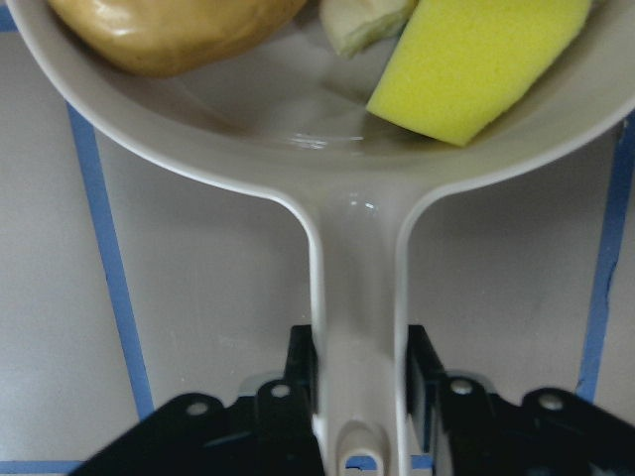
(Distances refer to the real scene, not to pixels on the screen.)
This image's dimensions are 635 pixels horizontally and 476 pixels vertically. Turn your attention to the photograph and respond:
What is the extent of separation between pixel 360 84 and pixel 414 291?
0.100 metres

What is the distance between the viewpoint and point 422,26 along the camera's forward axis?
0.150 metres

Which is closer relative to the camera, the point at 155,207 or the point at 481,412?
the point at 481,412

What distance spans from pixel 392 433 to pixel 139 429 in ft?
0.289

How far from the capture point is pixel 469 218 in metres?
0.213

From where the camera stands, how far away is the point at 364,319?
15.7 centimetres

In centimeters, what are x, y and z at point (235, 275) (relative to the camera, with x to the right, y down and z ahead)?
(-4.4, 1.9, 22.5)

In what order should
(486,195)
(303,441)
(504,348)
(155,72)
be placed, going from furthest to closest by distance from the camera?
1. (504,348)
2. (486,195)
3. (155,72)
4. (303,441)

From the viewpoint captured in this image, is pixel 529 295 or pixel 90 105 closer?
pixel 90 105

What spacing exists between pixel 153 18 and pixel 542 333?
0.218m

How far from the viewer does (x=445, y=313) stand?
0.230 metres

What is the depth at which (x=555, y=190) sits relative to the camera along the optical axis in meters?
0.208

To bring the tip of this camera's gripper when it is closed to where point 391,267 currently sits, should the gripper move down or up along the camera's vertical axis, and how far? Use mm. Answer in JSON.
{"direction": "up", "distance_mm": 29}

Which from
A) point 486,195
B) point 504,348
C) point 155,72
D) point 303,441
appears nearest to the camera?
point 303,441

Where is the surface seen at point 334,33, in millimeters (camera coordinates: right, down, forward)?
(4, -78, 178)

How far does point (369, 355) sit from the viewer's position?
0.517 feet

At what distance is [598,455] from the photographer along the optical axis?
0.290 ft

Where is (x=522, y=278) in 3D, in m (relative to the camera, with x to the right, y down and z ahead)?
(0.094, 0.020, 0.222)

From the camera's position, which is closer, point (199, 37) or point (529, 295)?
point (199, 37)

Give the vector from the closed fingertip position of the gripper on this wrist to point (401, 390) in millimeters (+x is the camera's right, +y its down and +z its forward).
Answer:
(13, 12, -7)

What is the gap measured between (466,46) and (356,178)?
56mm

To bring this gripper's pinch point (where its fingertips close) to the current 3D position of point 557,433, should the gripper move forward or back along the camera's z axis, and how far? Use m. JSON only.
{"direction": "back", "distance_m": 0.062}

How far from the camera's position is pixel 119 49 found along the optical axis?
5.97 inches

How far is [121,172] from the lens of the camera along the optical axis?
21.0 cm

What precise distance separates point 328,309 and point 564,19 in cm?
11.9

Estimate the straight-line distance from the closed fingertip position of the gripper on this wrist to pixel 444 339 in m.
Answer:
0.090

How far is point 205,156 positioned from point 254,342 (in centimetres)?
11.2
